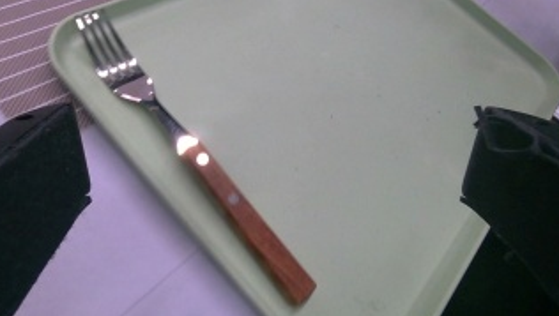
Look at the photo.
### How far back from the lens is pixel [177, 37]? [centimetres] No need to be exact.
The z-distance from the camera to pixel [177, 37] is 26 cm.

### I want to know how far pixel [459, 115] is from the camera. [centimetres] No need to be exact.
Along the camera's viewing axis, pixel [459, 115] is 32 cm out.

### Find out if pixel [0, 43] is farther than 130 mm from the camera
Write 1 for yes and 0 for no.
1

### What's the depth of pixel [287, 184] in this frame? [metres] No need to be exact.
From the lens, pixel [287, 184] is about 0.23 m away.

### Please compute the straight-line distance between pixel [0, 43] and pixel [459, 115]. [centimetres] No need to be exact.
distance from pixel [0, 43] to pixel [459, 115] is roughly 33 cm

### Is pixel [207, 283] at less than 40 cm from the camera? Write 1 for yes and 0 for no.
1

